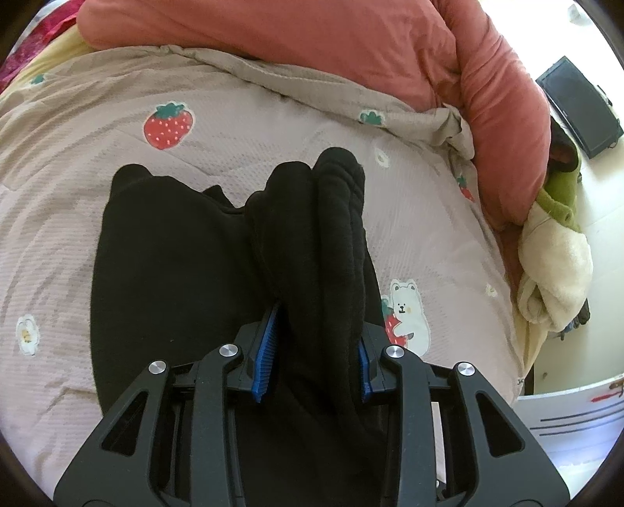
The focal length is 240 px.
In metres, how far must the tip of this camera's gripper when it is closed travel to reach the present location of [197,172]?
0.163

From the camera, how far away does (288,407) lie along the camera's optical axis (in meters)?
0.083

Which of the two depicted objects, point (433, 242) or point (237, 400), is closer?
point (237, 400)

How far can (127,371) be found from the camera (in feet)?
0.320

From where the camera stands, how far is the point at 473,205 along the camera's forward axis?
0.385 m

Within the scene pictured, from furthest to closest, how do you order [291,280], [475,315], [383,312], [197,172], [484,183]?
[484,183]
[475,315]
[383,312]
[197,172]
[291,280]

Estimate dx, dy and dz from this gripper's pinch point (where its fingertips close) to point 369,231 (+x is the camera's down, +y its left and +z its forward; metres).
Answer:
(-0.053, -0.062, 0.120)

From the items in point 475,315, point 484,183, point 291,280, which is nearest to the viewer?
point 291,280

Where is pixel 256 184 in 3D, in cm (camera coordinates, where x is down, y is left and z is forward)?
(-6.1, 5.2, 21.7)

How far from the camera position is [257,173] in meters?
0.221

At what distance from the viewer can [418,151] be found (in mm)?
365

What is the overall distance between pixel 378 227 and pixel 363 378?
0.685ft

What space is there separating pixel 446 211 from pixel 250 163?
0.294 meters

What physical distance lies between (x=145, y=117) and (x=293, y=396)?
0.945 ft

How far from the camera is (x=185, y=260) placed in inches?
4.73

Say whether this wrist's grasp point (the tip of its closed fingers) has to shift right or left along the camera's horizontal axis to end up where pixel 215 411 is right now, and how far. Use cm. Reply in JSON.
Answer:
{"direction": "left", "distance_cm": 2.5}

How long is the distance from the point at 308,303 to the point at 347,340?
0.020m

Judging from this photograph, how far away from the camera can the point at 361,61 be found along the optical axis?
250 millimetres

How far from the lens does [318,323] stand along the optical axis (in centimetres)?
8.7

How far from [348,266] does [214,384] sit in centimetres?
6.3

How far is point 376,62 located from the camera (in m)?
0.253

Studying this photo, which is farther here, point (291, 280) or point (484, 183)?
point (484, 183)

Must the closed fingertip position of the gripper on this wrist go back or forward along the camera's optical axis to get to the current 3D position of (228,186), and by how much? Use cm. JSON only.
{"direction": "forward", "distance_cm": 7.4}

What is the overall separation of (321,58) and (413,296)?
12.59 inches

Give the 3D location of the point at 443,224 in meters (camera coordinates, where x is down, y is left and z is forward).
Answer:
(-0.036, -0.193, 0.313)

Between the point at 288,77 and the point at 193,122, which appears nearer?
the point at 193,122

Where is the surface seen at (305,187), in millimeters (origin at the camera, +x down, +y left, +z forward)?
(-27, 3, 103)
